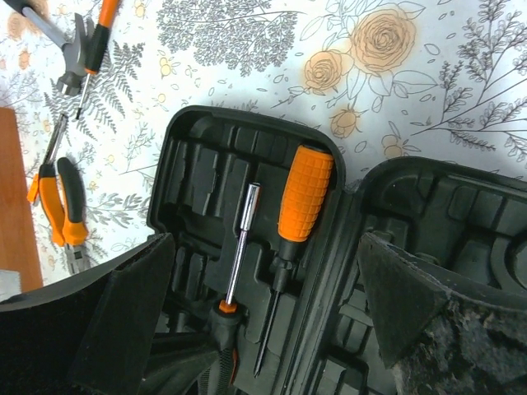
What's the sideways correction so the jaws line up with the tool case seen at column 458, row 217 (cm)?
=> From here, 10.5 cm right.
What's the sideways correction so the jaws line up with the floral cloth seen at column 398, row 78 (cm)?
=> From here, 8.4 cm right.
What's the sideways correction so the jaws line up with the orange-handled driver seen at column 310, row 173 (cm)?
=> From here, 2.7 cm right.
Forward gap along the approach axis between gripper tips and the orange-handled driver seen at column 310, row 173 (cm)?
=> 5.7 cm in the pointing direction.
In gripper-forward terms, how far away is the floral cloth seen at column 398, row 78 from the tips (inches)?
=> Roughly 4.3 in ahead of the tips.
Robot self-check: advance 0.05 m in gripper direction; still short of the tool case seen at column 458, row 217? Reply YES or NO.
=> NO
